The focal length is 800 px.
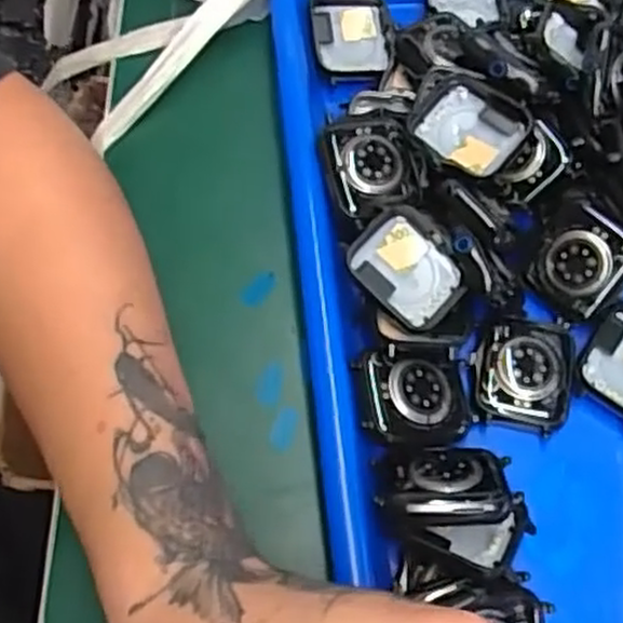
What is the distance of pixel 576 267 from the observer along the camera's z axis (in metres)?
0.300

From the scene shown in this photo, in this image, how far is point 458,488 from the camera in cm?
26.5

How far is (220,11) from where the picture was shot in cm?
35.3

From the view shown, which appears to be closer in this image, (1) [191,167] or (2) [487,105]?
(2) [487,105]

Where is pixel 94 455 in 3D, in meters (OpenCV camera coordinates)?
(-0.060, 0.040, 0.225)

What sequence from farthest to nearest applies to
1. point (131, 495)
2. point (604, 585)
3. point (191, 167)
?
1. point (191, 167)
2. point (604, 585)
3. point (131, 495)

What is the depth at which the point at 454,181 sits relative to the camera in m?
0.302

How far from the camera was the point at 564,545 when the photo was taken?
28.9cm

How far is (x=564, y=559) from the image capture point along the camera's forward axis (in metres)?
0.287

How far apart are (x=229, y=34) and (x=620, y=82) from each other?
0.578 feet

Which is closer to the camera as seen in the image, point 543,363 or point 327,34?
point 543,363

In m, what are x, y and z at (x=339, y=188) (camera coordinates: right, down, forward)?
(0.011, -0.048, 0.308)

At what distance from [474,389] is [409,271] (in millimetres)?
51

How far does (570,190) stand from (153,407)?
0.618 feet

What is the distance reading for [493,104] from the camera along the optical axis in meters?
0.321

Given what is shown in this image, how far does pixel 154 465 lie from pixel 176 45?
20.9cm

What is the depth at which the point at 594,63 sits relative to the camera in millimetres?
306

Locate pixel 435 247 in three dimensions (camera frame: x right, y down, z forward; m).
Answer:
(0.048, -0.024, 0.305)

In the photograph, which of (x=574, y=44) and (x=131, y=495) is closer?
(x=131, y=495)

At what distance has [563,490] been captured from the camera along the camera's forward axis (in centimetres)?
29.5

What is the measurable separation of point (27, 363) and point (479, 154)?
18.4 centimetres

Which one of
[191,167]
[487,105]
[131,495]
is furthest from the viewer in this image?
[191,167]

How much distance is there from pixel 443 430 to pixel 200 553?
0.375 feet
